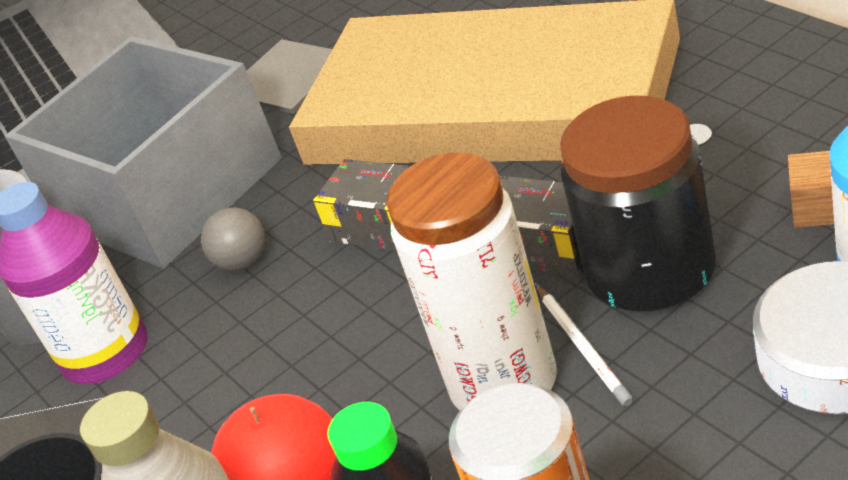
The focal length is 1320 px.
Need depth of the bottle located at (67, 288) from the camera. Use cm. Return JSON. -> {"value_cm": 79.8}
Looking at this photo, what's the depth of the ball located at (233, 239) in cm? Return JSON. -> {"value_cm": 86.5}
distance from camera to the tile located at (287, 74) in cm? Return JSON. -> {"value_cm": 105.9}
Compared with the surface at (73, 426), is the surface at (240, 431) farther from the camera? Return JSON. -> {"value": false}
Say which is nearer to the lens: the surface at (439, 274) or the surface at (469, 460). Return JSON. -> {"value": "surface at (469, 460)"}
